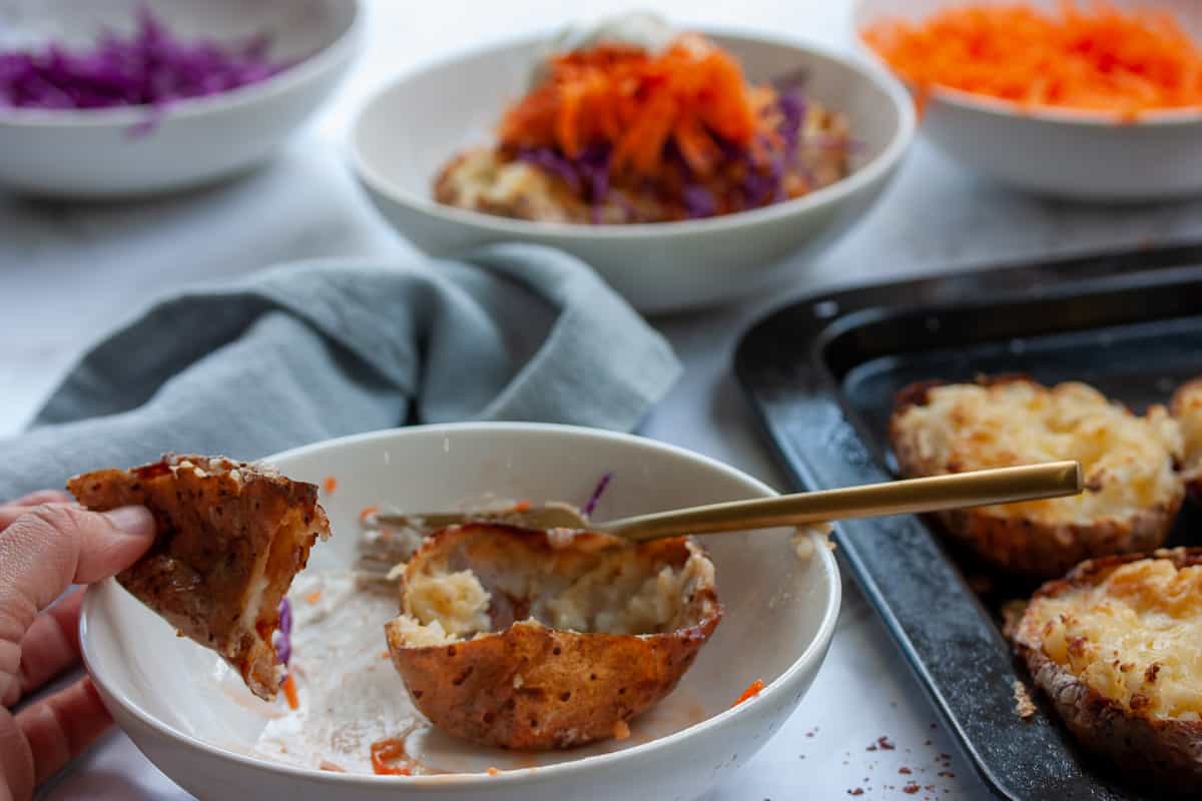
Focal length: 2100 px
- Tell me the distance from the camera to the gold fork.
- ~56.2 cm
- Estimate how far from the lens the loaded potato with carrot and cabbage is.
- ~76.5 cm
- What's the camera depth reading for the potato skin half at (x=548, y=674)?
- ~53.6 cm
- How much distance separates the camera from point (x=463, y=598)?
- ~56.9 cm
